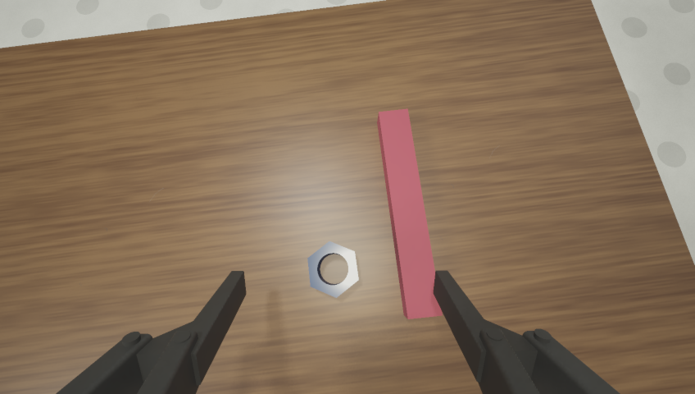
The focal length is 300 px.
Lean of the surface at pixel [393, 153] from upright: 90 degrees
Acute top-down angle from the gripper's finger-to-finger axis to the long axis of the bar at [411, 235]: 84 degrees
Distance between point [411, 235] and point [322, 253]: 0.05 m
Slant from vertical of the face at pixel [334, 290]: 90 degrees
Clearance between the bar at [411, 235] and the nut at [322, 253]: 0.02 m
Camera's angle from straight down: 14 degrees
